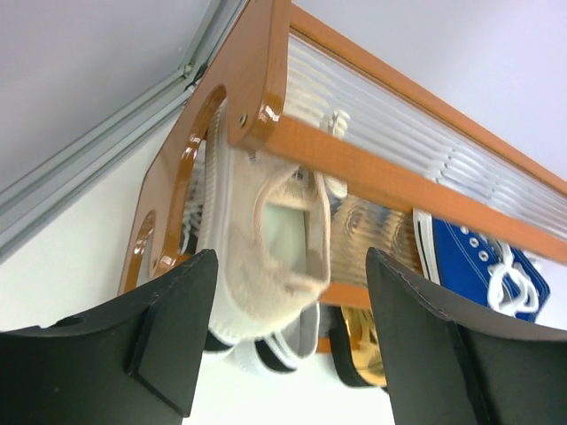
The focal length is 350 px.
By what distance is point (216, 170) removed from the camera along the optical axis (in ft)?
0.803

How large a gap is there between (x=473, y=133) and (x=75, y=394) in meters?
0.312

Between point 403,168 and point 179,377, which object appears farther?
point 403,168

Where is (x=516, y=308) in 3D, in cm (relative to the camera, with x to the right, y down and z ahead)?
(23.2, 9.7, 34.8)

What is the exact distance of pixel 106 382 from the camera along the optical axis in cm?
6.5

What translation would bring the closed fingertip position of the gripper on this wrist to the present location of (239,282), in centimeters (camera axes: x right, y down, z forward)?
(-3.0, 2.3, 6.2)

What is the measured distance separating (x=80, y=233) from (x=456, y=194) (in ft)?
1.194

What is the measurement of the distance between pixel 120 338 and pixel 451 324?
6.7 cm

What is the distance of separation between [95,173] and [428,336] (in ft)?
1.395

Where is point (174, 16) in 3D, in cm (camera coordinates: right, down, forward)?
(-12.9, -22.5, 39.2)

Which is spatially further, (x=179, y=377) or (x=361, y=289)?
(x=361, y=289)

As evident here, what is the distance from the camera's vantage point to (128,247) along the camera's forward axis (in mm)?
374

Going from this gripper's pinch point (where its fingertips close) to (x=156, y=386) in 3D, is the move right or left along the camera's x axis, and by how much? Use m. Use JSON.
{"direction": "left", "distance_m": 0.034}

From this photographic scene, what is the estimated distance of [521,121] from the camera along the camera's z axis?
1.324 feet

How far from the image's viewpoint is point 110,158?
42.5cm

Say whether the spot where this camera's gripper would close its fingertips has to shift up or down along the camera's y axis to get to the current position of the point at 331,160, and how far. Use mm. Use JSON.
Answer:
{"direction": "up", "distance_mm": 47}

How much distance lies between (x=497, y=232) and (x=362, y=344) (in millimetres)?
240

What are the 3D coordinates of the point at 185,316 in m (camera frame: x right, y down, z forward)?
(-0.032, 0.033, 0.109)

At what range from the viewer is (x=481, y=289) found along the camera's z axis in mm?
355

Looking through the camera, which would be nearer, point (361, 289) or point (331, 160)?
point (331, 160)

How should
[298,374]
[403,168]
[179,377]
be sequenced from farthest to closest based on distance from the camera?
[298,374], [403,168], [179,377]

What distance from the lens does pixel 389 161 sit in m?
0.208

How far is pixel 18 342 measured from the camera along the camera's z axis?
44 millimetres

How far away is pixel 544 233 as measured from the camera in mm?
301

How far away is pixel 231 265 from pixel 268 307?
0.115 ft

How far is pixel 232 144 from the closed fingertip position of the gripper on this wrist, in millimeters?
61

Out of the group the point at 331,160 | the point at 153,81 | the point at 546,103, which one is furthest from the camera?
the point at 153,81
